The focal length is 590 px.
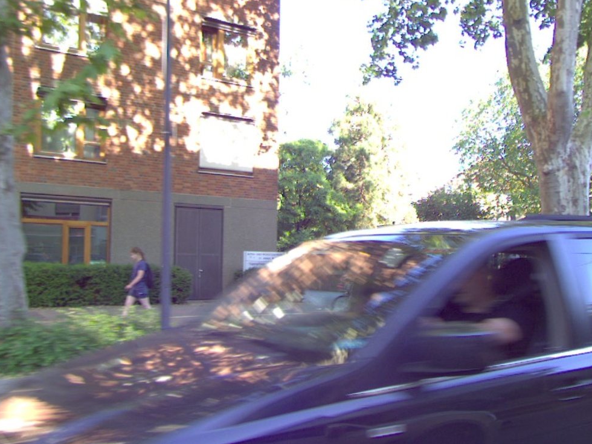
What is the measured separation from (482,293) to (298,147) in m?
46.1

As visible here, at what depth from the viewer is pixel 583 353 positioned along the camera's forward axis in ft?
9.54

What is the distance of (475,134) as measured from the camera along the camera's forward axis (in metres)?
59.1

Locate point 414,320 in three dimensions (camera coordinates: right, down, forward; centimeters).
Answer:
(82, 66, 409)

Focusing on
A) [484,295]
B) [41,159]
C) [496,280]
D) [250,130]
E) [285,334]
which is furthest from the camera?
[250,130]

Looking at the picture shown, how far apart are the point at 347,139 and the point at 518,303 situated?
4510 cm

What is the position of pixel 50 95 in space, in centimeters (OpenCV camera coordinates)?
(-233, -115, 574)

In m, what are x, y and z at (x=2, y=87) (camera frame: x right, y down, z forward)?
(-3.31, -1.45, 6.80)

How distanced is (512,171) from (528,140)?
46.7m

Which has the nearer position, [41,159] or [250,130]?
[41,159]

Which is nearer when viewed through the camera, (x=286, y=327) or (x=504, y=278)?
(x=504, y=278)

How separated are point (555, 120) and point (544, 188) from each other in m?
1.28

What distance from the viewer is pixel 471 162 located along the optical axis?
59.1 meters

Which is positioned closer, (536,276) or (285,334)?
(285,334)

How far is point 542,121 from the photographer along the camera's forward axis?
11.6 meters

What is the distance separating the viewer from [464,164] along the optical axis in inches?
2322

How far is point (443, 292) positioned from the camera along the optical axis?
3.97 meters

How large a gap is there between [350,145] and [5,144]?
41.9m

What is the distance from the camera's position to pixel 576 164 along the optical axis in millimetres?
11674

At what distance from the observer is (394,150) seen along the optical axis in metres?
46.9

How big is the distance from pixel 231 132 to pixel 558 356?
18123mm

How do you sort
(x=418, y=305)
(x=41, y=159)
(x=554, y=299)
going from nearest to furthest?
(x=554, y=299) → (x=418, y=305) → (x=41, y=159)

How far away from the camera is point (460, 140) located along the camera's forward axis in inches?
2080
